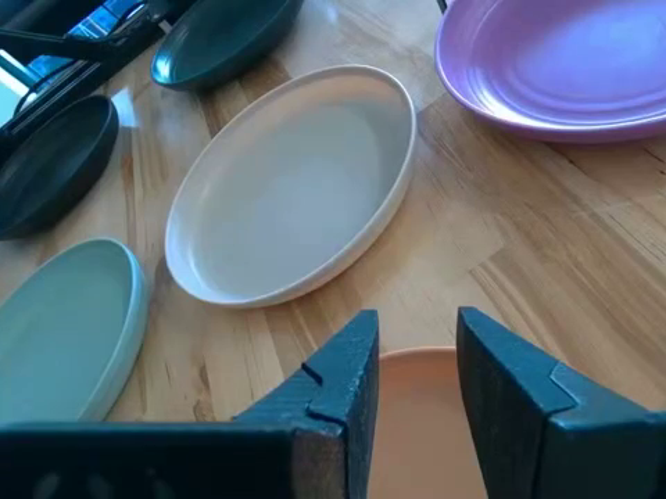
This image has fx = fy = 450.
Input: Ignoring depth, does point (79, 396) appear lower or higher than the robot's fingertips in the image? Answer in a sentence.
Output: In the image, point (79, 396) appears lower than the robot's fingertips.
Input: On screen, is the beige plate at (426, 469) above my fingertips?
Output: No.
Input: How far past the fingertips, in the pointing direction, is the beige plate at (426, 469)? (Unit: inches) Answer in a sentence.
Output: Counting only the direction the gripper points, the beige plate at (426, 469) is ahead of the jaw tips by 1.5 inches.
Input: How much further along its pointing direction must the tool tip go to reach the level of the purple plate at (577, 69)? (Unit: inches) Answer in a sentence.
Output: Along where the gripper points, the separation between its tips and the purple plate at (577, 69) is 6.4 inches.
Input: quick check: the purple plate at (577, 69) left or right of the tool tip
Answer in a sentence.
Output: Horizontally, the purple plate at (577, 69) is offset from the gripper to the right.
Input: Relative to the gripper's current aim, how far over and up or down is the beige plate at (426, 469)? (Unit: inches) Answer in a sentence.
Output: Pointing the fingers straight at the beige plate at (426, 469) calls for a shift of 0.4 inches right and 3.4 inches down.
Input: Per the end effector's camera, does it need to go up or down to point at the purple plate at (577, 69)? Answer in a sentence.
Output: Seen from the hand camera, aiming at the purple plate at (577, 69) calls for a shift up.
